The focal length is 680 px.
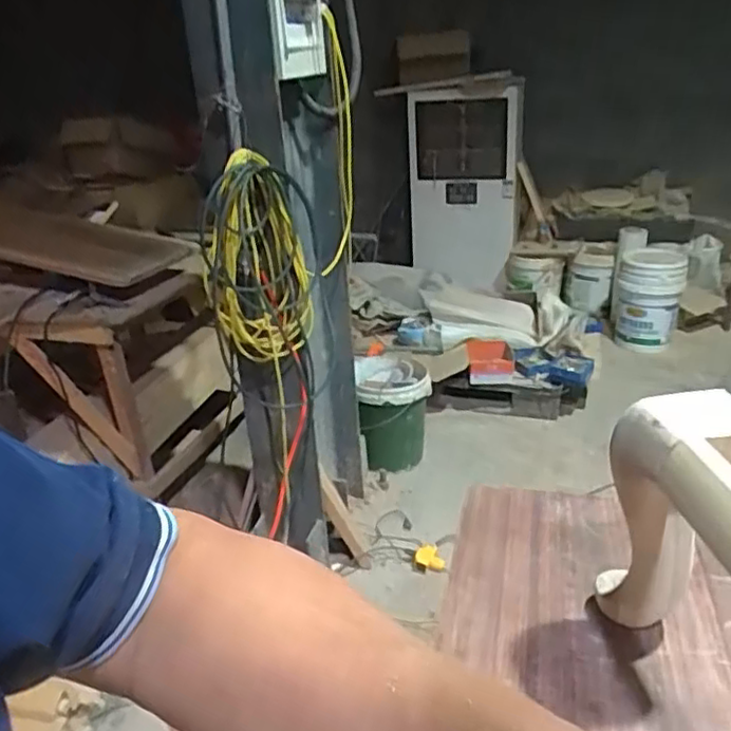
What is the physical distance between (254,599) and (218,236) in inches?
53.69

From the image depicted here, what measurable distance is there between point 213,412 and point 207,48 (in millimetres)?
1480

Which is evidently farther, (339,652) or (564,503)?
(564,503)

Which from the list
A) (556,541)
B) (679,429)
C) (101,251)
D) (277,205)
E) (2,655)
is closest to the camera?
(2,655)

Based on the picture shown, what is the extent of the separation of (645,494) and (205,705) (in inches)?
23.49

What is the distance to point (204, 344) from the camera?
2.675 m

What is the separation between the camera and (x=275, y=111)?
1478mm

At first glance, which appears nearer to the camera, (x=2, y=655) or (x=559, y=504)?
(x=2, y=655)

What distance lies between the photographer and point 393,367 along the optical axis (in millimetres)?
2611

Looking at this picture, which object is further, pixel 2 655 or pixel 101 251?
pixel 101 251

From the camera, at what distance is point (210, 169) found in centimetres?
160.8

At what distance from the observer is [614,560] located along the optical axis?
0.913 m

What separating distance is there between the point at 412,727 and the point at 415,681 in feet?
0.048

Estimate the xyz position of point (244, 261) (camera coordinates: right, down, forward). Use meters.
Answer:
(-0.278, -0.239, 1.561)

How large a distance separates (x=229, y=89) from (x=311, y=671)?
4.652 feet

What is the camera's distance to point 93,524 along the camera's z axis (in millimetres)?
295

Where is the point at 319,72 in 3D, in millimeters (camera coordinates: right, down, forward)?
(-116, -742, 1721)

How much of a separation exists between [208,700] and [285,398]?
55.67 inches

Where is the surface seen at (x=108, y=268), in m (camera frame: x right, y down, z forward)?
(-0.771, -0.290, 2.037)

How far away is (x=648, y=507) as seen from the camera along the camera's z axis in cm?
75.0

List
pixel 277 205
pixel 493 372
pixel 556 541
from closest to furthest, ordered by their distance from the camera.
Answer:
1. pixel 556 541
2. pixel 277 205
3. pixel 493 372

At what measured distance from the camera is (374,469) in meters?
2.519

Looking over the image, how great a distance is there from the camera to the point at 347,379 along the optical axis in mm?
2303
